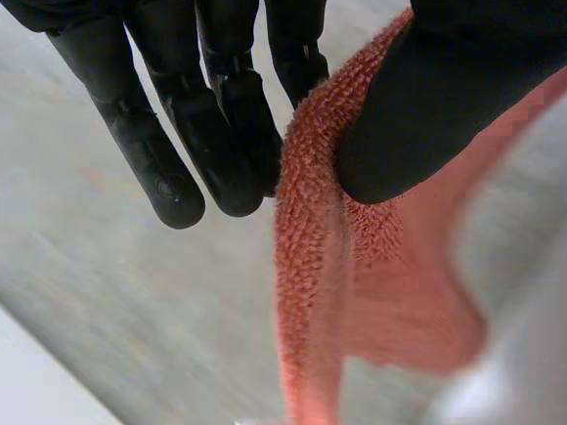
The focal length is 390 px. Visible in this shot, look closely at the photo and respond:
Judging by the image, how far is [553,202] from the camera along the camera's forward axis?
54.0 centimetres

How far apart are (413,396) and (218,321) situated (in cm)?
27.8

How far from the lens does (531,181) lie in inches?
21.50

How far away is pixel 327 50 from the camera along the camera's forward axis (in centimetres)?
58.6

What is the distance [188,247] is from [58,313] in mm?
205

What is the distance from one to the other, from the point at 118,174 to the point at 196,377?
31.1cm

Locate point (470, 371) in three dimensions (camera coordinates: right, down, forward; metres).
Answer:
(0.248, 0.211, 0.505)

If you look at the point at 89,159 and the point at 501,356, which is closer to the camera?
the point at 501,356

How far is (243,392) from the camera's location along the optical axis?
0.510 m

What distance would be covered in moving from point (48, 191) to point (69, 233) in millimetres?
74

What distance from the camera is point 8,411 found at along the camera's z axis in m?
0.483

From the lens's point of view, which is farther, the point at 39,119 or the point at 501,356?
the point at 39,119

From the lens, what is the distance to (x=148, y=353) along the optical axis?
1.709 feet

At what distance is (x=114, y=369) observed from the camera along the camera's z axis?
51.8 centimetres

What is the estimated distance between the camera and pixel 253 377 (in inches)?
20.20

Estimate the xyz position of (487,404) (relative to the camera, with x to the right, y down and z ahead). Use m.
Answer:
(0.232, 0.220, 0.434)

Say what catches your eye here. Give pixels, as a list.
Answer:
- orange towel (327, 272)
